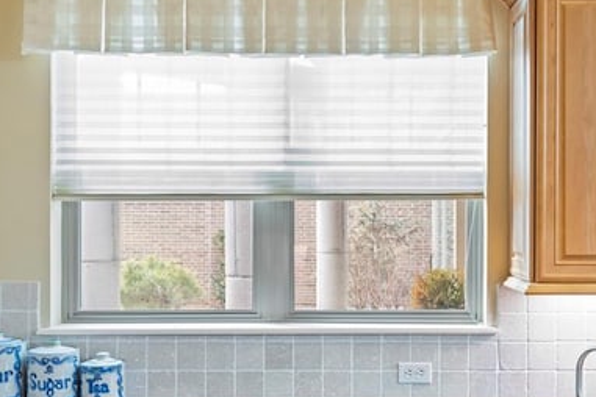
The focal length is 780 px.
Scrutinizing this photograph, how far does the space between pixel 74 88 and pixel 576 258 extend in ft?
5.88

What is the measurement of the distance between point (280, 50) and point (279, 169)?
1.34 feet

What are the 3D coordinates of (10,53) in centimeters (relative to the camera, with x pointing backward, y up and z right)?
(-279, 50, -99)

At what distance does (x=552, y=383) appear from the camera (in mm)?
2647

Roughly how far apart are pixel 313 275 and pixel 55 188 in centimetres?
96

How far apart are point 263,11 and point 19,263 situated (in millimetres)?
1220

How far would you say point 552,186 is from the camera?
7.58ft

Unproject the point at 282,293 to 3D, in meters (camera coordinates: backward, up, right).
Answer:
(-2.84, -0.35, -0.06)

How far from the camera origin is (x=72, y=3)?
107 inches

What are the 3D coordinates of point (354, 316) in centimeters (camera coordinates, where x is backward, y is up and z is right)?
(-282, -43, 21)

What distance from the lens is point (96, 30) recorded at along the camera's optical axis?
107 inches

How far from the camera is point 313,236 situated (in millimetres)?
2854

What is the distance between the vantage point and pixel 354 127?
8.95 ft

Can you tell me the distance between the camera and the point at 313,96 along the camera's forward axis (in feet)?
8.99

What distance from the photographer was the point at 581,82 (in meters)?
2.31

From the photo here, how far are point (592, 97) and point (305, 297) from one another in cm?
122

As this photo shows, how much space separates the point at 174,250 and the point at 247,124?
0.55 metres

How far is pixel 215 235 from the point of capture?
2887mm
